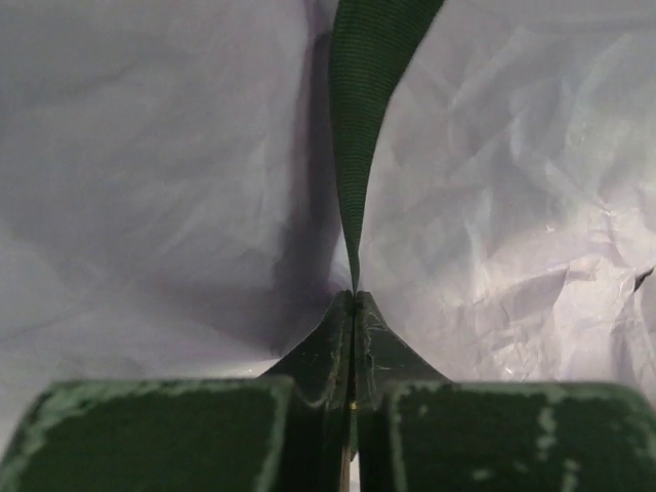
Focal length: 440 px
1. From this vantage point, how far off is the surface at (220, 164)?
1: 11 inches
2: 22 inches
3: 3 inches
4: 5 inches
4
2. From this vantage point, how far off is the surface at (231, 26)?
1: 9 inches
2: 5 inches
2
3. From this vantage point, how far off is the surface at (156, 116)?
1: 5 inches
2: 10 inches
1
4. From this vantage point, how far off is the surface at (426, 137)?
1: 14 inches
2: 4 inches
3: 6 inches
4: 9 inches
3
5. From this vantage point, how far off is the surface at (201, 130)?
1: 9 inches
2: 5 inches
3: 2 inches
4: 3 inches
2
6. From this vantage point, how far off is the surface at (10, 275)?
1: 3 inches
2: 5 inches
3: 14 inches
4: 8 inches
2
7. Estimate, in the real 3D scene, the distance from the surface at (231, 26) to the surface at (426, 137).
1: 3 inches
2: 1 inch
1
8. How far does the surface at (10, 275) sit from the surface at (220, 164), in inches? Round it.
3 inches
